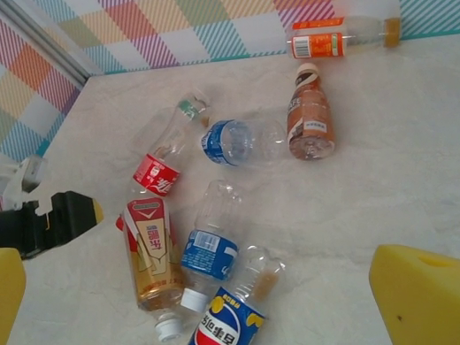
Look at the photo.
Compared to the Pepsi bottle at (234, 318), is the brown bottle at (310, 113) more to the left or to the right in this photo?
right
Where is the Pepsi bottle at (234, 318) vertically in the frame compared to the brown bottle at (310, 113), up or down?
down
